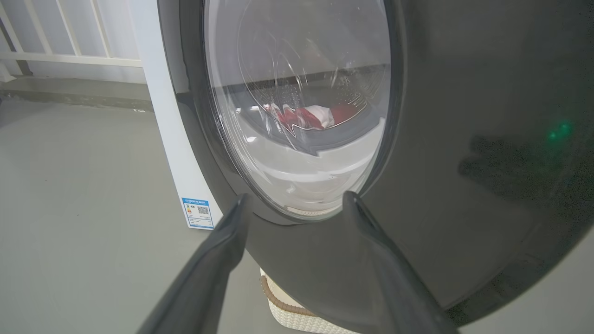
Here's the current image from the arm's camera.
1. Taking depth into account, what's the distance between the surface at (292, 313) and the surface at (42, 222)?
80.2 centimeters.
2. Taking depth into account, what's the distance between the surface at (64, 317) and the surface at (136, 148)?
70.5 centimeters.
3. Taking depth into account, what's the distance between the surface at (92, 217) and the surface at (130, 84)?
98.2 centimeters.
4. Which has the lower depth value, the surface at (292, 313) or the surface at (92, 217)?
The surface at (292, 313).
5. camera to the surface at (130, 84) distance pls
133.8 centimeters.
6. If I'm looking through this camera, how far away is the surface at (136, 148)?
100.1 centimeters.
7. Estimate the distance from the camera to the surface at (64, 317).
45.4 centimeters.
8. Checking: how far is the surface at (126, 216) from my camera right now?
69.4 centimeters.
